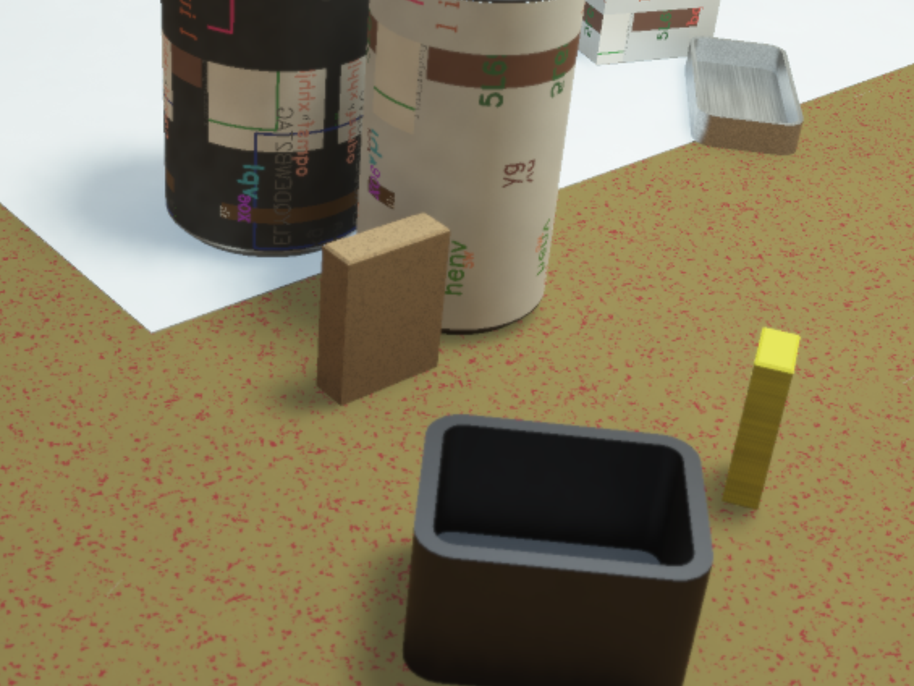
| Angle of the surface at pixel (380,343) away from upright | 0° |
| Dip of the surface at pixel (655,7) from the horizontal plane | 90° |
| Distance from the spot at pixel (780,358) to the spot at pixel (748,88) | 30.5 centimeters |
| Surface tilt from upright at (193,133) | 0° |
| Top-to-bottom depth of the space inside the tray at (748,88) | 1.2 centimeters |
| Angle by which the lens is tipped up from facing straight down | 56° |
